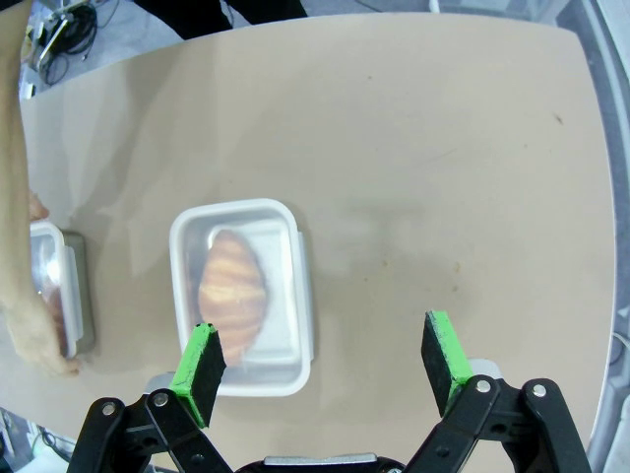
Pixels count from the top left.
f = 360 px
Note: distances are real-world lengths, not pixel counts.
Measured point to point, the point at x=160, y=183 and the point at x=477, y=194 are 37 cm apart.
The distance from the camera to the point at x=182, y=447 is 7 cm.
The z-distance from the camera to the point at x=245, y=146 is 39 cm.
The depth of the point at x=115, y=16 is 137 cm.
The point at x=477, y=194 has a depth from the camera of 36 cm.
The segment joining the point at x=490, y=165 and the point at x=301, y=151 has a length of 21 cm.
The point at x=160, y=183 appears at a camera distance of 41 cm.
